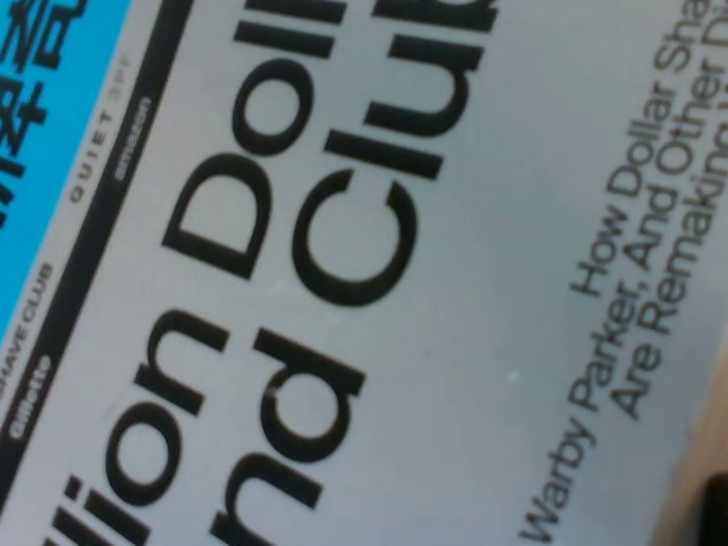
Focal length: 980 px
the depth at the grey cover near 403,287? No need to be exact.
Answer: roughly 0.18m
Estimate the camera's range to the spot at pixel 173,362. No need to be exact.
Answer: roughly 0.21m
Say the depth of the spot at pixel 230,183. No need to be exact.
Answer: roughly 0.21m
Taking depth into account, what's the distance between the spot at pixel 600,228 and the grey cover near 403,287? No need to be exact.
Answer: roughly 0.04m
How far is it from the spot at pixel 508,540 over to the spot at pixel 173,362? No need to be exact.
Answer: roughly 0.08m
Is the spot at pixel 600,228 further away from the camera than the spot at pixel 355,333? Write 1 for yes and 0 for no.
Answer: 0
